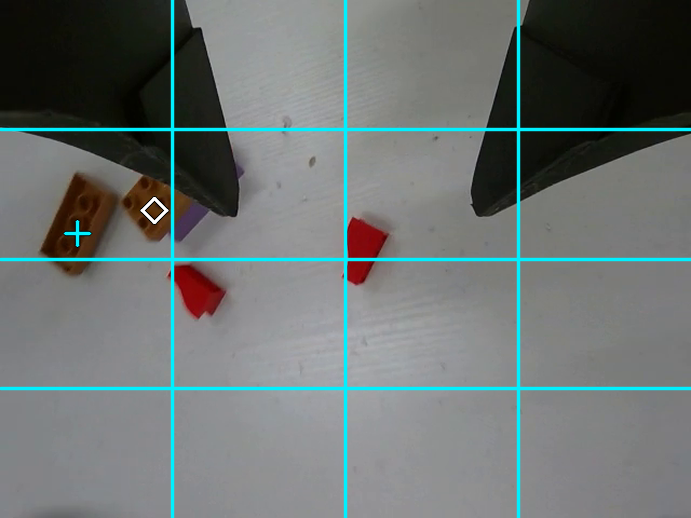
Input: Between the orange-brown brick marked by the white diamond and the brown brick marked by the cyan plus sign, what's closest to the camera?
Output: orange-brown brick
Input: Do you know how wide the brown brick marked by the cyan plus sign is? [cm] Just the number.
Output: 3.6
